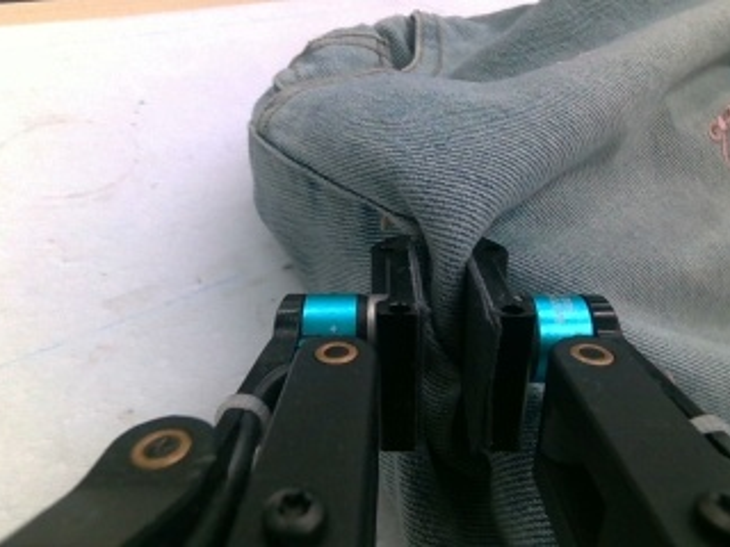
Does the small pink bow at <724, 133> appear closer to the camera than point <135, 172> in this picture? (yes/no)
Yes

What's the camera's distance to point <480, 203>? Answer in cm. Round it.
10 cm

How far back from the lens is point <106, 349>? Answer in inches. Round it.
6 in

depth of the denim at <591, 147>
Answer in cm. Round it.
12 cm

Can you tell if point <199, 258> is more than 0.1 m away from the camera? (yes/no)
Yes

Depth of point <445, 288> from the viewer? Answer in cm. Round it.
10 cm

